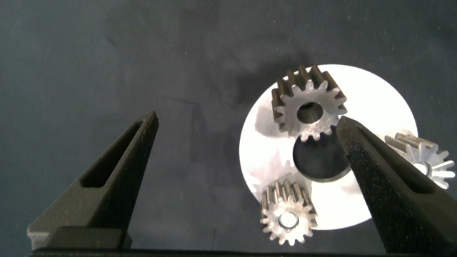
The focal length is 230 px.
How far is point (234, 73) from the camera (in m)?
0.187
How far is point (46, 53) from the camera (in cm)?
20.5
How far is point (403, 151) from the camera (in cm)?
15.0
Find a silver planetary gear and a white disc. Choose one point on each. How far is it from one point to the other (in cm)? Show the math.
Silver planetary gear: at (308, 100), depth ≈ 13.2 cm
White disc: at (376, 106), depth ≈ 17.1 cm
Difference across the image ≈ 6.4 cm
Depth difference = 17.1 - 13.2 = 3.9 cm
Distance = √(difference across the image² + depth difference²) = √(6.4² + 3.9²) = 7.5 cm
